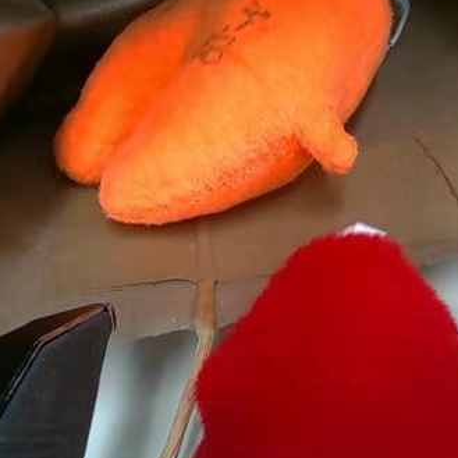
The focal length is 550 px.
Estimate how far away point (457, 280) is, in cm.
14.3
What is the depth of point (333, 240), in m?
0.118
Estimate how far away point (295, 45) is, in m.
0.145
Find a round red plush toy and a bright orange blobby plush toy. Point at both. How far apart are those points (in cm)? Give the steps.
Round red plush toy: pixel (350, 414), depth ≈ 9.2 cm
Bright orange blobby plush toy: pixel (224, 80), depth ≈ 14.5 cm
Offset across the image ≈ 7.8 cm
Depth offset = 14.5 - 9.2 = 5.3 cm
Straight-line distance = √(offset across the image² + depth offset²) = √(7.8² + 5.3²) = 9.4 cm
